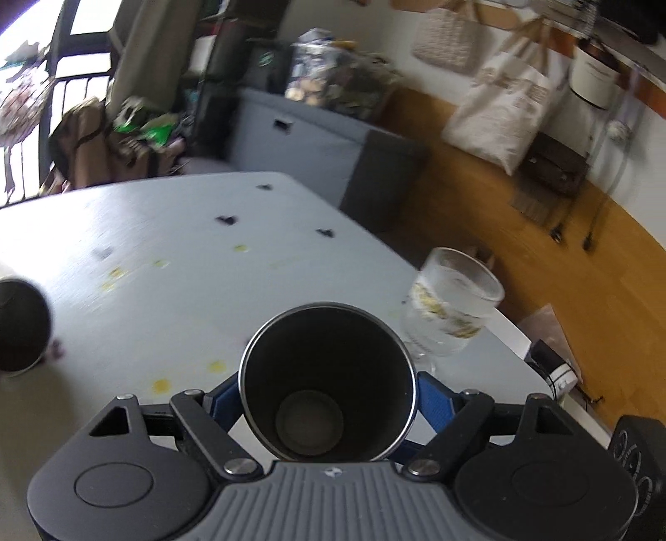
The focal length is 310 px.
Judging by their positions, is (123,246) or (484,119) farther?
(484,119)

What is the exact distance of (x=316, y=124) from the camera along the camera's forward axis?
32.22 inches

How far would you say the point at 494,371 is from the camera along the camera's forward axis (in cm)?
35.3

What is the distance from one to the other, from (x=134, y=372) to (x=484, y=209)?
99.3 centimetres

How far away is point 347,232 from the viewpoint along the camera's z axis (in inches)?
20.17

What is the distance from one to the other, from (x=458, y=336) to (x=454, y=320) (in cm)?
1.8

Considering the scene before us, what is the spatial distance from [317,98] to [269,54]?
13.76 inches

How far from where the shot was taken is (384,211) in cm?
102.1

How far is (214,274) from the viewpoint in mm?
326

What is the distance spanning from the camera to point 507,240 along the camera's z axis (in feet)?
2.782

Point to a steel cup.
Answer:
(18, 328)

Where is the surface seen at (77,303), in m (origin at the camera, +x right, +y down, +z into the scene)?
(-0.246, 0.000, 0.227)

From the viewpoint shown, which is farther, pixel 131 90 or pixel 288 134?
pixel 131 90

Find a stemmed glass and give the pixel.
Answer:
[450,308]

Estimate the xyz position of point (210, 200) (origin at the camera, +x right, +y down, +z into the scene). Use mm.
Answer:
(-195, -166, 455)

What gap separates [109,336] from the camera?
21.9 cm

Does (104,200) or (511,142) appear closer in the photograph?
(104,200)

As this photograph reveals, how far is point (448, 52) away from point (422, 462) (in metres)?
1.180

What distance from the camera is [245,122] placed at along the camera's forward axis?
1042 millimetres
